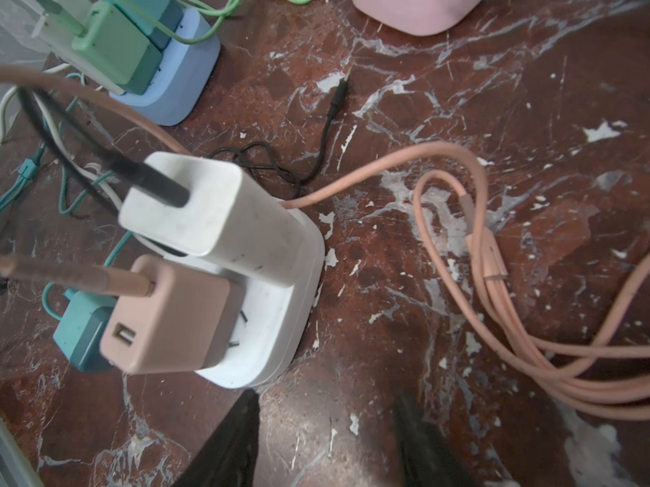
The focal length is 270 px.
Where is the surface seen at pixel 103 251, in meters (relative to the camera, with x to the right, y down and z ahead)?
(-0.204, 0.007, 0.251)

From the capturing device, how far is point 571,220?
0.126 meters

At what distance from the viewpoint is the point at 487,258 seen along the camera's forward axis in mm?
122

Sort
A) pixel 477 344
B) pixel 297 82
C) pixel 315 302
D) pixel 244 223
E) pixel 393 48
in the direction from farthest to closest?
pixel 297 82 → pixel 393 48 → pixel 315 302 → pixel 477 344 → pixel 244 223

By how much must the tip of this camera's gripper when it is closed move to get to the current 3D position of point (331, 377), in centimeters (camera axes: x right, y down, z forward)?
(0.6, 1.6, 5.3)

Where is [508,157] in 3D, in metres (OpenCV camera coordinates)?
(0.095, -0.042, 0.143)

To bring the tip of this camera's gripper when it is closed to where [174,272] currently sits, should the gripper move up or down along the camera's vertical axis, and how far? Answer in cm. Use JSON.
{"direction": "up", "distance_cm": 4.1}

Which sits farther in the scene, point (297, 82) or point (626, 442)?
point (297, 82)

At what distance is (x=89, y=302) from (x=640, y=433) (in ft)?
0.995

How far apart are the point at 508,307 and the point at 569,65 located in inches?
4.89

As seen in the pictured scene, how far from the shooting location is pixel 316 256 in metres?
0.154

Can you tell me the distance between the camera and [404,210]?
156mm

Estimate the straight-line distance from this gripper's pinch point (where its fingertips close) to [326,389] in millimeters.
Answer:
57

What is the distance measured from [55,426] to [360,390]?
0.256 meters

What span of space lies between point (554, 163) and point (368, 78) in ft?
0.395

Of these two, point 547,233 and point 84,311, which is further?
point 84,311

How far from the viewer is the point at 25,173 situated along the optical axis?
342mm

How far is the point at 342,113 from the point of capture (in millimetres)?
190

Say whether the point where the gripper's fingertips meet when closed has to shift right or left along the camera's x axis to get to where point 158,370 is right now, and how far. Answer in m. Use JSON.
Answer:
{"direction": "left", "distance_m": 0.063}

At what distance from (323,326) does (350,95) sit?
14.6cm

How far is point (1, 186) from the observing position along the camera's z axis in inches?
15.00

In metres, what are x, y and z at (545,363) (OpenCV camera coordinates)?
(0.087, 0.044, 0.109)

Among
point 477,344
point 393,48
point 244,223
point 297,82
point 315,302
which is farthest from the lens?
point 297,82

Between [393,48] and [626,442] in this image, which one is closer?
[626,442]

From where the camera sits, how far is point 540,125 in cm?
14.1

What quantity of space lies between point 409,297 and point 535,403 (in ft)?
0.207

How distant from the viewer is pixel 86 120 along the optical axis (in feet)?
1.095
